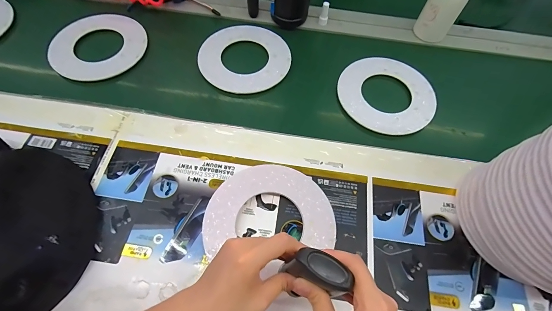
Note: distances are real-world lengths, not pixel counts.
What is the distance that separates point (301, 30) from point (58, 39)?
53.3 cm

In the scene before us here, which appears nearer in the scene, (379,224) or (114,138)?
(379,224)

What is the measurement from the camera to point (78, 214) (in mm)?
417

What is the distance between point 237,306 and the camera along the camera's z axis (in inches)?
9.97

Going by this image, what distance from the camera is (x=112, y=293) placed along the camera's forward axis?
38.4cm

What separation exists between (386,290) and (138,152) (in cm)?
45.3

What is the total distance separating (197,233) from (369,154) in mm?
320

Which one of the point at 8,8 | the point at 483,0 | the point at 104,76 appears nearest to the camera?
the point at 104,76

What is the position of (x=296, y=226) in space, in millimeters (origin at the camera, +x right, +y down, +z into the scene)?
(32, 111, 439)

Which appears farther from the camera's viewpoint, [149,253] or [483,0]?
[483,0]

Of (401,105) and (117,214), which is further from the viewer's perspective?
(401,105)

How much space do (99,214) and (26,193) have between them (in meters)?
0.094

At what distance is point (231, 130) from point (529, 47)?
706 millimetres

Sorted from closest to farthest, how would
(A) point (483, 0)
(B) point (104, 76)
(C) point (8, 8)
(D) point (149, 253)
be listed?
1. (D) point (149, 253)
2. (B) point (104, 76)
3. (C) point (8, 8)
4. (A) point (483, 0)

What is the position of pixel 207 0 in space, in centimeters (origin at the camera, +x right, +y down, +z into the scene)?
(-16.6, -37.4, 67.8)

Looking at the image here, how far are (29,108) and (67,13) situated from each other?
28.7cm

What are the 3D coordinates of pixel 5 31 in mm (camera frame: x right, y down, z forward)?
(-591, -271, 613)

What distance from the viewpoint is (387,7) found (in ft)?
3.337

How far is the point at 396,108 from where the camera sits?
557 millimetres

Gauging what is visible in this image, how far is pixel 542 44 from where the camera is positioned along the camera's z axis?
0.639 metres

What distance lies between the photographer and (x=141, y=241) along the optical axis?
0.423 m

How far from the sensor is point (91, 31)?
61.3 cm

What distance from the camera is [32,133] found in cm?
50.2
